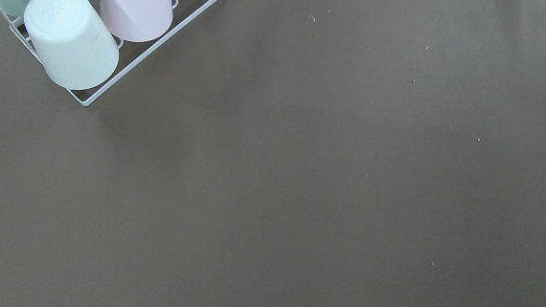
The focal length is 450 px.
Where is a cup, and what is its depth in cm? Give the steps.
Location: (77, 50)
Opposite edges: (38, 54), (102, 22)
Size in the image = sqrt((102 - 38)^2 + (54 - 22)^2) = 72 px
Physical size: about 6.5 cm
Depth = focal length * physical size / size in the image = 450 * 6.5 / 72 = 40.6 cm
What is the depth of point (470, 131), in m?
0.604
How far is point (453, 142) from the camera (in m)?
0.596
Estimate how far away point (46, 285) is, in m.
0.483
